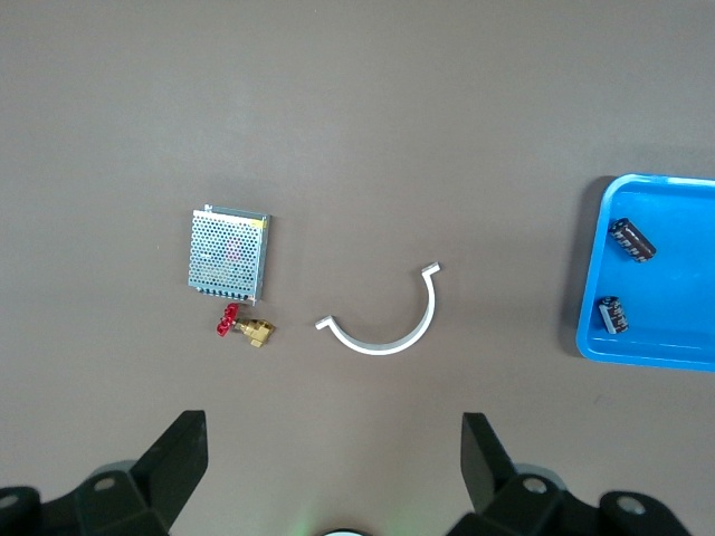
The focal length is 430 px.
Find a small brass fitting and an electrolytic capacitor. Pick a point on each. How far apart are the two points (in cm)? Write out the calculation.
Small brass fitting: at (257, 329), depth ≈ 64.0 cm
Electrolytic capacitor: at (621, 229), depth ≈ 57.4 cm
Difference in the image plane ≈ 52.1 cm
Depth difference = 64.0 - 57.4 = 6.6 cm
Total distance = √(difference in the image plane² + depth difference²) = √(52.1² + 6.6²) = 52.5 cm
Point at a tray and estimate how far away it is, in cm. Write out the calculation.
Pixel: (666, 293)
Edge pixels: (644, 364), (659, 175)
Size in the image = √((659 - 644)² + (364 - 175)²) = 190 px
Actual size ≈ 26.1 cm
Distance from the camera = focal length · actual size / size in the image = 430 · 26.1 / 190 = 59.1 cm
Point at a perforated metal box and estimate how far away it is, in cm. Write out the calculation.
Pixel: (229, 239)
Edge pixels: (222, 296), (232, 208)
Size in the image = √((232 - 222)² + (296 - 208)²) = 89 px
Actual size ≈ 12.6 cm
Distance from the camera = focal length · actual size / size in the image = 430 · 12.6 / 89 = 60.9 cm
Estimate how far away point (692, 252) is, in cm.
60.6
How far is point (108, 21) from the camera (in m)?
0.588
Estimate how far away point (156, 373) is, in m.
0.686
